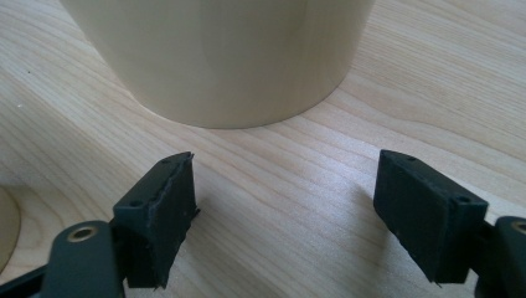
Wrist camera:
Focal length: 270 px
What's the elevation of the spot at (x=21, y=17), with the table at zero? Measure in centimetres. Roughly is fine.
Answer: Roughly 0 centimetres.
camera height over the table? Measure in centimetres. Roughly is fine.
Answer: Roughly 10 centimetres.
